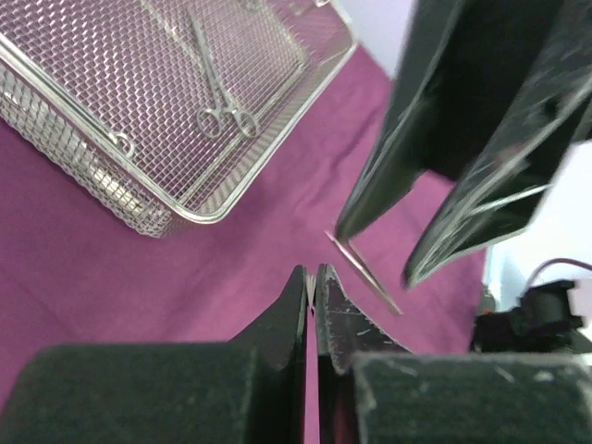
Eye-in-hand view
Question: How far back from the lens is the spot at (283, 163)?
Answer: roughly 16.2in

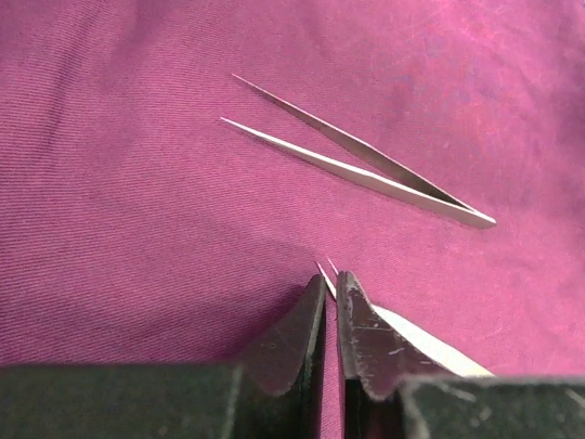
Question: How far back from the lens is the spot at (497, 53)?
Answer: roughly 10.5in

